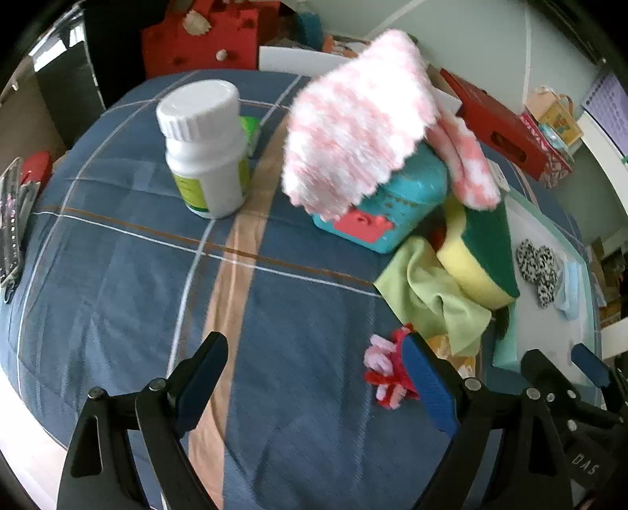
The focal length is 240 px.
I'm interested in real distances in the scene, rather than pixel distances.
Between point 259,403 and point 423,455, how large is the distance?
0.129 m

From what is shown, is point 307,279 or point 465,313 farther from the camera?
point 307,279

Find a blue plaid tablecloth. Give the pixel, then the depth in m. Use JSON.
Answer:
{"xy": [118, 274], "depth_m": 0.147}

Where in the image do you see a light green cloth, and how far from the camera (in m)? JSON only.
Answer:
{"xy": [431, 297], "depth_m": 0.138}

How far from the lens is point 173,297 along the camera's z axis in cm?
15.0

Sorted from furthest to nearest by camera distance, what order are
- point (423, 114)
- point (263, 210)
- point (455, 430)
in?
point (263, 210), point (423, 114), point (455, 430)

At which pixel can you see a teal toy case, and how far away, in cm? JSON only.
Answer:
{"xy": [400, 203], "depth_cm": 12.7}

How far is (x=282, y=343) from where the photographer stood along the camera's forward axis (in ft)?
0.492

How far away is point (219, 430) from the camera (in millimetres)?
120

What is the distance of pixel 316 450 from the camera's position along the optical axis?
123 mm

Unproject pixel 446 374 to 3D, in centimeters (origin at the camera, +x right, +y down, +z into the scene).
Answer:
(5.0, 3.9, 7.5)

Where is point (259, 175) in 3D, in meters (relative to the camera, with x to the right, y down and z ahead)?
(-0.048, -0.086, 0.203)

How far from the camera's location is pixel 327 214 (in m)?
0.130

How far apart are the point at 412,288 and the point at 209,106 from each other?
16.9cm

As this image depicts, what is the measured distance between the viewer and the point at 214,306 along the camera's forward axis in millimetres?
153

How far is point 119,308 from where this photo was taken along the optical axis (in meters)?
0.138

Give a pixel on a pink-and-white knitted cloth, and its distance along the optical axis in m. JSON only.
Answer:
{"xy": [353, 118], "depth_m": 0.105}

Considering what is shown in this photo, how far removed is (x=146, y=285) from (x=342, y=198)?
0.151m

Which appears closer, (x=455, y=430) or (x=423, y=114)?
(x=455, y=430)

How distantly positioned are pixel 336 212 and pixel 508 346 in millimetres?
185

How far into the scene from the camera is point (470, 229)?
0.138 metres
